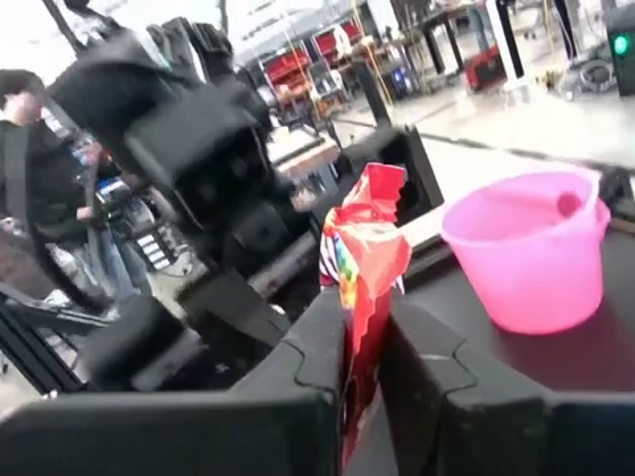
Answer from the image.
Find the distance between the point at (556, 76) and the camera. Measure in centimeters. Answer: 389 centimetres
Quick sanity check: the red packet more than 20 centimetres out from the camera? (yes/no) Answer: No
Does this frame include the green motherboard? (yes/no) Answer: No
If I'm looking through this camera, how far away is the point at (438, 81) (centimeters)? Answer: 550 centimetres
